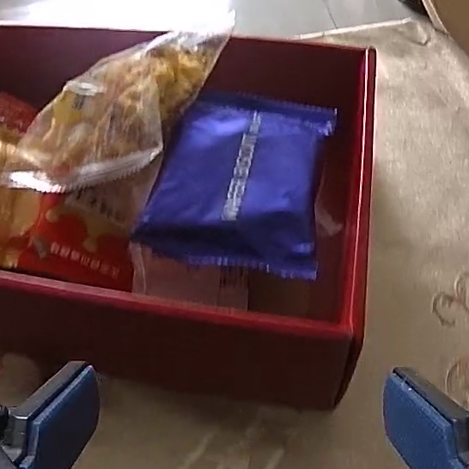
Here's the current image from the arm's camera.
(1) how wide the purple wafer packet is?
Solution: 2.6 inches
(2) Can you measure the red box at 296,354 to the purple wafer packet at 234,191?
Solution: 2.9 inches
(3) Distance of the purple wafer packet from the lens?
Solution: 10.4 inches
